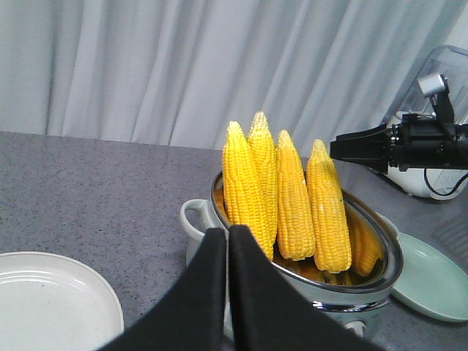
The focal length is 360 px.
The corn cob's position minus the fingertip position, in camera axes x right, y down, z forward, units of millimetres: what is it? (90, 69, 343)
